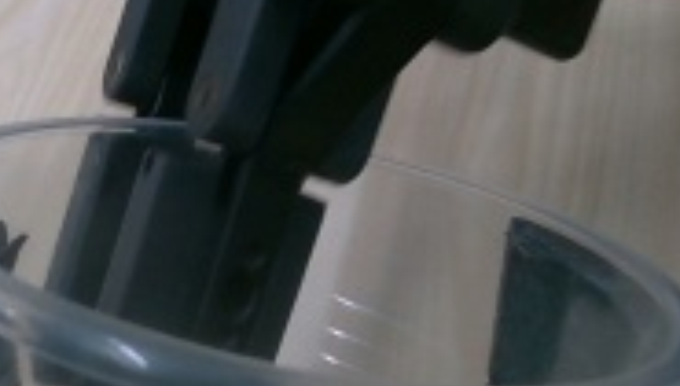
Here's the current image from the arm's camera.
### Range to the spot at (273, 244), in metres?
Somewhere near 0.099 m.

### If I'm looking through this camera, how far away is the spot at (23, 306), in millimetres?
Approximately 57 mm.

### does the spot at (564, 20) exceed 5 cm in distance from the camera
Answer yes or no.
Yes.

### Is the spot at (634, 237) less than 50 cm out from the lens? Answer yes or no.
Yes.

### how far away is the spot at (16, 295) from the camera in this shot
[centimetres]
About 5.8 cm from the camera.

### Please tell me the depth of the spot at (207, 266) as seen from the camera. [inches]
Approximately 3.8 in.

